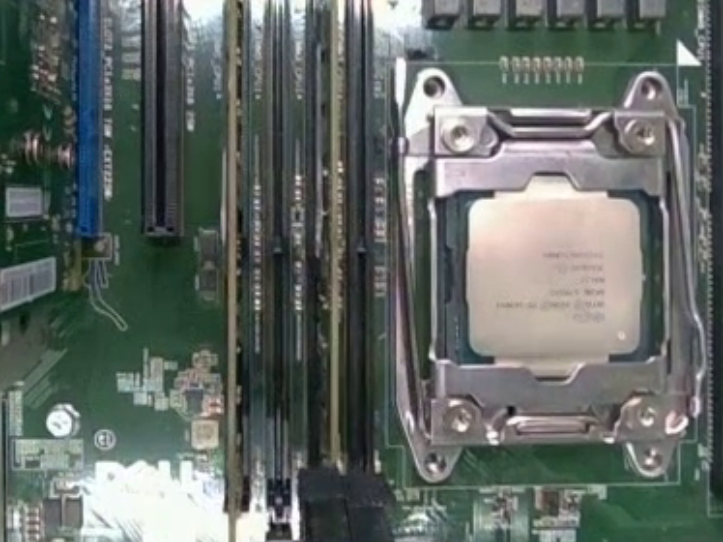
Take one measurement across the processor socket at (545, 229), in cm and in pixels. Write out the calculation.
Real size ≈ 8.3 cm
Opposite edges: (543, 108), (549, 443)
Size in the image = √((549 - 543)² + (443 - 108)²) = 335 px
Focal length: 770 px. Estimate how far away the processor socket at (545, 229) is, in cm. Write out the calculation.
Depth = focal length × real size / size in the image = 770 × 8.3 / 335 = 19.1 cm
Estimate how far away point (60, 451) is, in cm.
19.0
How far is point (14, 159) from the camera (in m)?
0.137
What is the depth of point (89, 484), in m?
0.190
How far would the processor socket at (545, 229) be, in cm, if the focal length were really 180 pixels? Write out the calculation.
Depth = focal length × real size / size in the image = 180 × 8.3 / 335 = 4.5 cm
